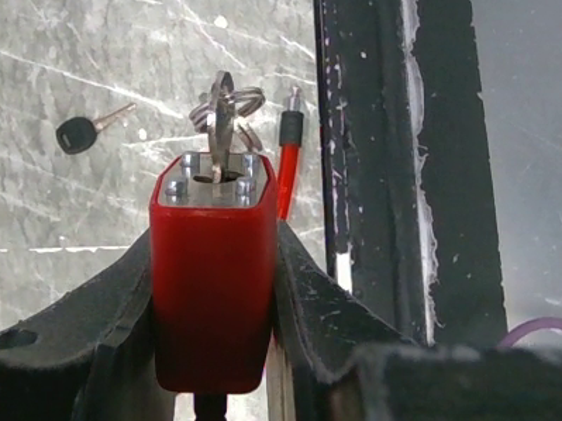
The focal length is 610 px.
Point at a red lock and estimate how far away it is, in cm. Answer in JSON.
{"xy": [211, 217], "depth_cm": 8.5}
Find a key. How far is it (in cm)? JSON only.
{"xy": [78, 133], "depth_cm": 45.9}
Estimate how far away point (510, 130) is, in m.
0.451
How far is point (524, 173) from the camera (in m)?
0.445
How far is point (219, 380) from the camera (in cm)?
9.1
